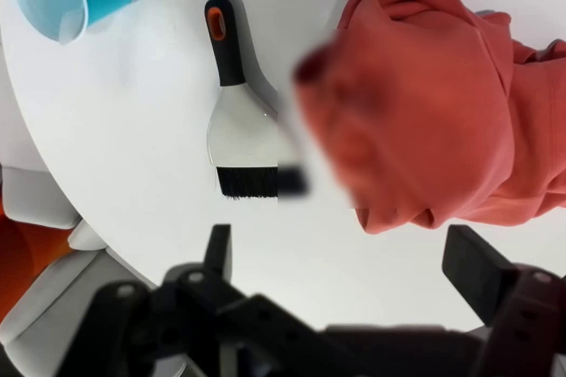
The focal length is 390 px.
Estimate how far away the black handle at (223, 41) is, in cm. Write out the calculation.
True span ≈ 3.4 cm
Edges: (212, 44), (238, 39)
Apparent span = √((238 − 212)² + (44 − 39)²) = 26 px
Distance from the camera = focal length × true span ÷ apparent span = 390 × 3.4 ÷ 26 = 51.0 cm
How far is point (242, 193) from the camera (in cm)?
65.4
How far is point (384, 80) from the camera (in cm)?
36.6
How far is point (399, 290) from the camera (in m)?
0.682
